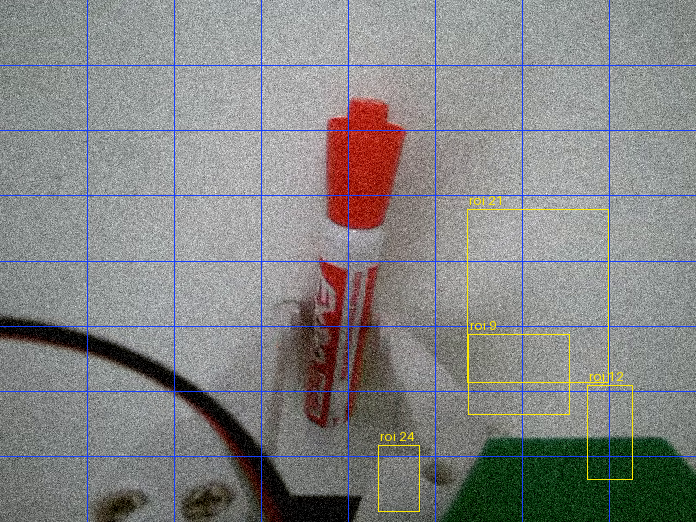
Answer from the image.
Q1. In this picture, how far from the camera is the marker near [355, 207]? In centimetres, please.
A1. 9.2 cm.

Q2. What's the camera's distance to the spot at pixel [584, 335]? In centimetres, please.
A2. 13.1 cm.

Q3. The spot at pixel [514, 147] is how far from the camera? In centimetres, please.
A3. 9.7 cm.

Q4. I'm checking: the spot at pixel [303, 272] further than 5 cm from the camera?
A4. Yes.

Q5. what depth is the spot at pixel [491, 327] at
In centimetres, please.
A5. 12.9 cm.

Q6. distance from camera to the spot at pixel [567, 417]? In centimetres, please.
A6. 15.3 cm.

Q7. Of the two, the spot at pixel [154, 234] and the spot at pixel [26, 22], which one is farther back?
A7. The spot at pixel [154, 234].

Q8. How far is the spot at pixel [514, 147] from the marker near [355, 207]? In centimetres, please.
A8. 4.5 cm.

